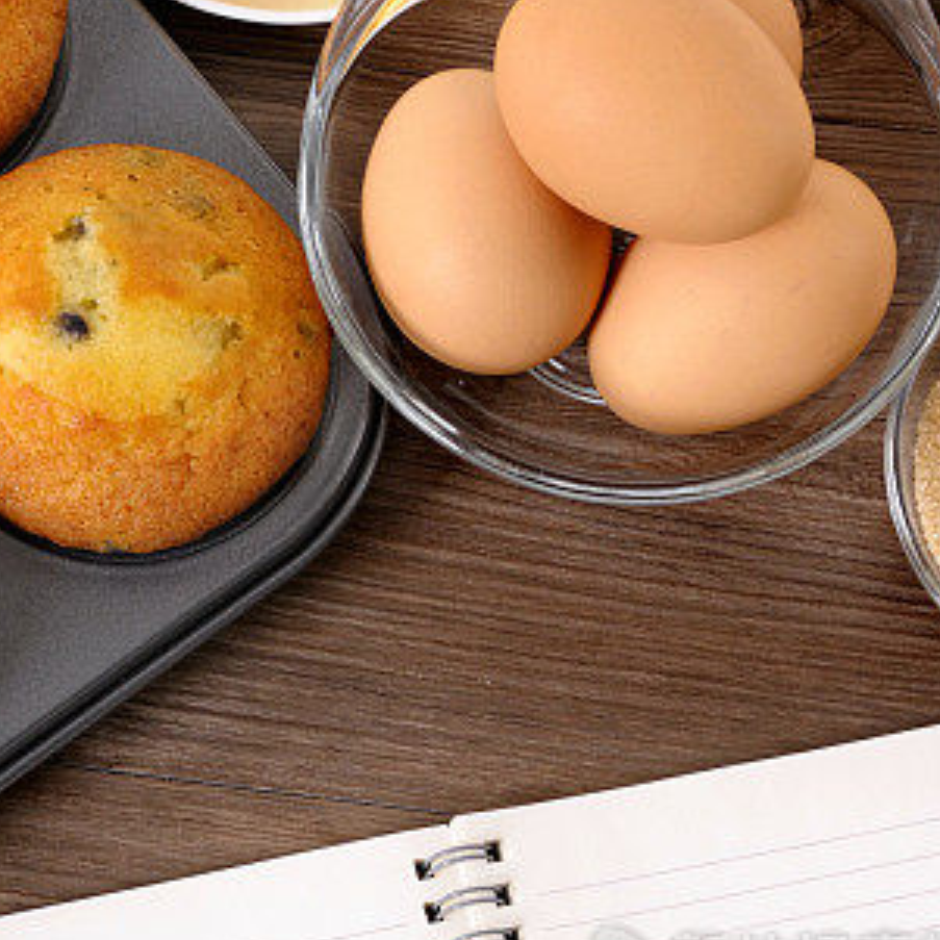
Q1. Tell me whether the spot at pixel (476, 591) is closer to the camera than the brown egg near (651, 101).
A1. no

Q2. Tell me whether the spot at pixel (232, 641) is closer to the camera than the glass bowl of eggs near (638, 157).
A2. no

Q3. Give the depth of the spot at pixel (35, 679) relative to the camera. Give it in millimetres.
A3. The camera is 595 mm from the spot at pixel (35, 679).

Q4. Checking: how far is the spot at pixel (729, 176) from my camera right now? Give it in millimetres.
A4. Maybe 537 mm.

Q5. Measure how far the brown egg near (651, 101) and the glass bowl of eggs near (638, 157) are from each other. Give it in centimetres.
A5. Approximately 0.9 cm.

